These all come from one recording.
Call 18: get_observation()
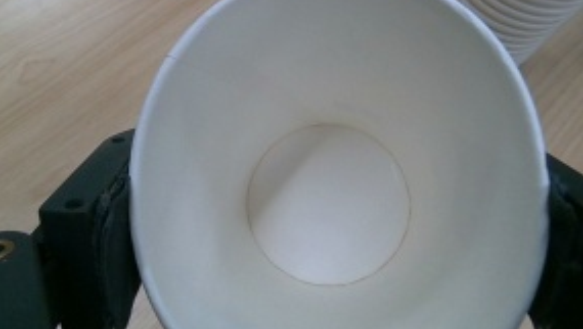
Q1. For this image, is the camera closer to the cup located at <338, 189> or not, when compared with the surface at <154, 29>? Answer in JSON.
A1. {"value": true}

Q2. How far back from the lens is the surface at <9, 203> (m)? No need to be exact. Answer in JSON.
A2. {"value_m": 0.19}

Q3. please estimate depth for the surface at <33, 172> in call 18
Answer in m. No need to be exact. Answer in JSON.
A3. {"value_m": 0.20}

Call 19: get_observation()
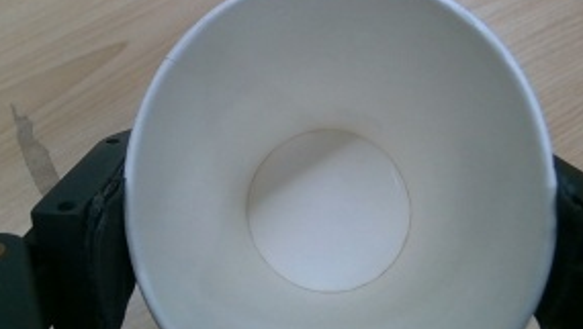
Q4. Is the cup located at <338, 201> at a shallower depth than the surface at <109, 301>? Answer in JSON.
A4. {"value": false}

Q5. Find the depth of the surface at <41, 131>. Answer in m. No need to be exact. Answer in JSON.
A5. {"value_m": 0.17}

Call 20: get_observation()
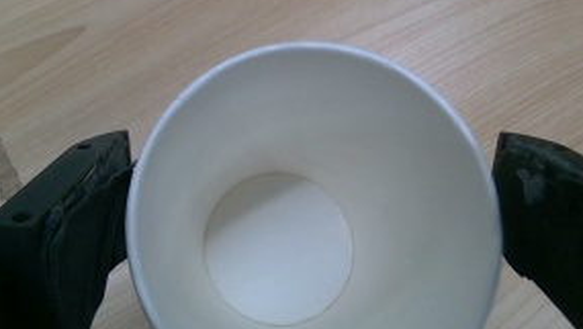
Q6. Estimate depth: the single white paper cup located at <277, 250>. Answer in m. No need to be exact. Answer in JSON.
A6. {"value_m": 0.15}

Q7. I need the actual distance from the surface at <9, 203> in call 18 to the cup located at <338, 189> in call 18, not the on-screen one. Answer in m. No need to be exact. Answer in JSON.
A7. {"value_m": 0.15}

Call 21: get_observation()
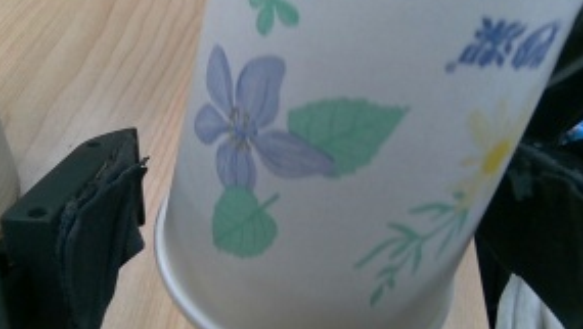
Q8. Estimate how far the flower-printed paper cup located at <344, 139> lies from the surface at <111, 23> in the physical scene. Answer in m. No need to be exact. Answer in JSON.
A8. {"value_m": 0.25}

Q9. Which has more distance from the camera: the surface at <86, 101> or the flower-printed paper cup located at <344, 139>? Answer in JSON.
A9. {"value": "surface at <86, 101>"}

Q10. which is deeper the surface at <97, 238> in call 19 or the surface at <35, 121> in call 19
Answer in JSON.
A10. {"value": "surface at <35, 121> in call 19"}

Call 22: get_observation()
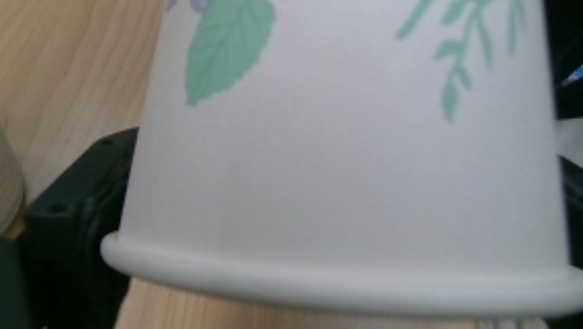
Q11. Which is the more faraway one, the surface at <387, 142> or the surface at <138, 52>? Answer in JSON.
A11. {"value": "surface at <138, 52>"}

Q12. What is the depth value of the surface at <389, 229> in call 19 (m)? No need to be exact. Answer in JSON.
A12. {"value_m": 0.12}

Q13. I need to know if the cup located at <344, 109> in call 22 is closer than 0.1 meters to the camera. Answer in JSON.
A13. {"value": true}

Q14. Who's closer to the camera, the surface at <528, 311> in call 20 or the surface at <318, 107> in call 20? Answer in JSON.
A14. {"value": "surface at <318, 107> in call 20"}

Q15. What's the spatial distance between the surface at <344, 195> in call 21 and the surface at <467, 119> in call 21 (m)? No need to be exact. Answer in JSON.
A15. {"value_m": 0.02}

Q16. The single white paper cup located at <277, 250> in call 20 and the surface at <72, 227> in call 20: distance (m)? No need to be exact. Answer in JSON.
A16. {"value_m": 0.09}

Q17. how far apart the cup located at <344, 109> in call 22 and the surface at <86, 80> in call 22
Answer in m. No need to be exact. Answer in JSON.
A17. {"value_m": 0.24}

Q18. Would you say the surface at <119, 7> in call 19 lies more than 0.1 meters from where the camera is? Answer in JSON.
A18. {"value": true}

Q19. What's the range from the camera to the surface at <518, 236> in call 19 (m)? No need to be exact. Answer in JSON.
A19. {"value_m": 0.08}

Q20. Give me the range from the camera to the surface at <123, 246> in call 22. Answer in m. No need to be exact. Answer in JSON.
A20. {"value_m": 0.07}

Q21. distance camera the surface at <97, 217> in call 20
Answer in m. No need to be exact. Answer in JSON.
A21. {"value_m": 0.08}

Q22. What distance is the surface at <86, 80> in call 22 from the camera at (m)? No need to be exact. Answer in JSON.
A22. {"value_m": 0.25}

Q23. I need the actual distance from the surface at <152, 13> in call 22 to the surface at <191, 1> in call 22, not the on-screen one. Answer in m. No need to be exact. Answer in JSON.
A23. {"value_m": 0.26}

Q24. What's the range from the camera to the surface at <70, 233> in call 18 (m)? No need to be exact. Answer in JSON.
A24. {"value_m": 0.07}

